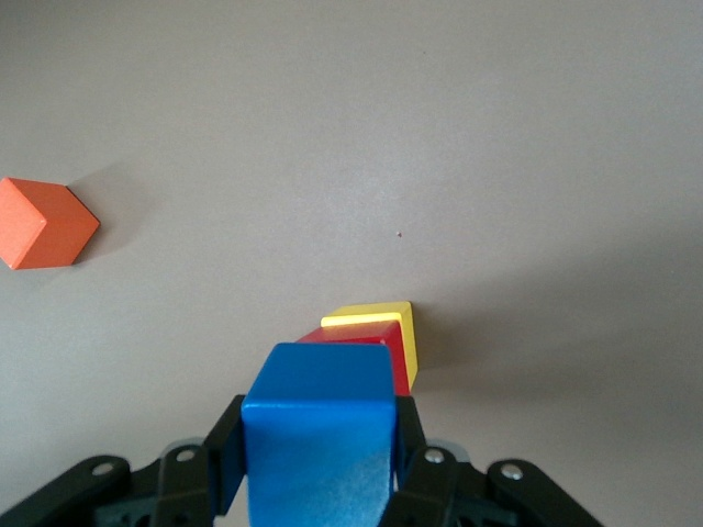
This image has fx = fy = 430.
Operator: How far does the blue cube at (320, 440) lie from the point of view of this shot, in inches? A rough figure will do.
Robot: It's about 5 in away.
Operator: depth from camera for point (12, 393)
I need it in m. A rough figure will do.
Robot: Somewhere near 0.39 m.
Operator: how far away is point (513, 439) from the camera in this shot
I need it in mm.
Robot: That's 280 mm.
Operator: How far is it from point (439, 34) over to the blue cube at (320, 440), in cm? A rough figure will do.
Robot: roughly 26 cm
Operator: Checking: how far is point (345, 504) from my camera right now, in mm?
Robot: Close to 141 mm.
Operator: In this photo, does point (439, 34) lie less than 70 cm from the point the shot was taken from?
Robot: Yes
